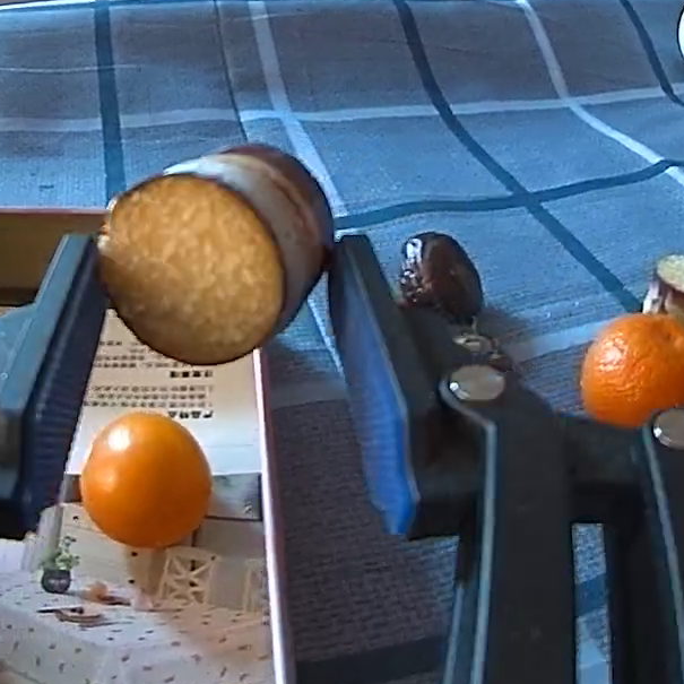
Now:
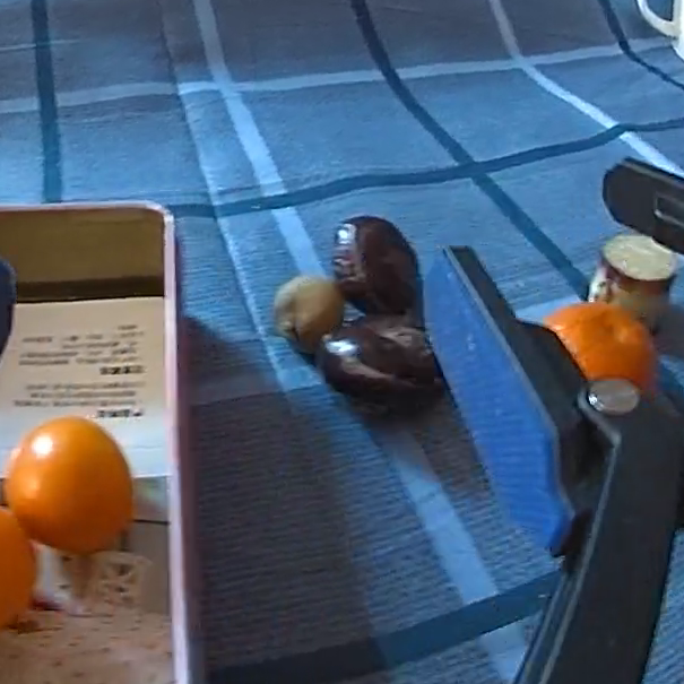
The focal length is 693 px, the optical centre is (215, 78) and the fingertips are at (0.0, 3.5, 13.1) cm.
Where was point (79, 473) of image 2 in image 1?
[159, 469]
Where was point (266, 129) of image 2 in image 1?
[326, 156]
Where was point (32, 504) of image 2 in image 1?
[108, 499]
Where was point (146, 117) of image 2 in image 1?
[207, 140]
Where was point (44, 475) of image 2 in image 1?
[122, 470]
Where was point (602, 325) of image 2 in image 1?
[659, 331]
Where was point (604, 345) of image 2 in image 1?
[661, 351]
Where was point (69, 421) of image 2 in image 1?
[147, 418]
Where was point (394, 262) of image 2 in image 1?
[459, 275]
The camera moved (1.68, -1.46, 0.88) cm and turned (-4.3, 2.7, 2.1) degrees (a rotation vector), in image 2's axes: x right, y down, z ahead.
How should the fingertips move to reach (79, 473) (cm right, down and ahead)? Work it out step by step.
In image 1: (159, 469)
Lens distortion: too large to triangulate
Depth ≈ 15.8 cm
Right of the camera ≈ -3.6 cm
Down from the camera ≈ 10.4 cm
Offset = (right, down, depth) − fingertips = (-3.6, 10.4, 15.8) − (0.0, 3.5, 13.1) = (-3.6, 6.9, 2.7) cm
Between the fingers? no
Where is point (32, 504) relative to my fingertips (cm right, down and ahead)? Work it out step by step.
In image 1: (108, 499)
Lens distortion: too large to triangulate
Depth ≈ 15.1 cm
Right of the camera ≈ -4.8 cm
Down from the camera ≈ 11.1 cm
Offset = (right, down, depth) − fingertips = (-4.8, 11.1, 15.1) − (0.0, 3.5, 13.1) = (-4.8, 7.6, 2.0) cm
Between the fingers? no
